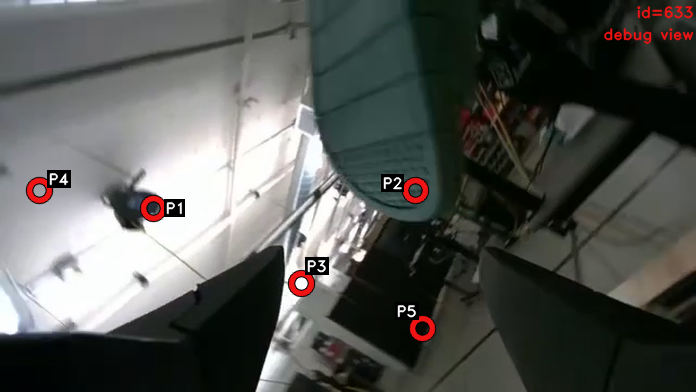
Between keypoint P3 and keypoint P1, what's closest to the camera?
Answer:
keypoint P1
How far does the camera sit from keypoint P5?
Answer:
500 cm
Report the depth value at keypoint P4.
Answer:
199 cm
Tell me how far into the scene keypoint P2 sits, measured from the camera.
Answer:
17 cm
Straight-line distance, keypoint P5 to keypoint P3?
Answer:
186 cm
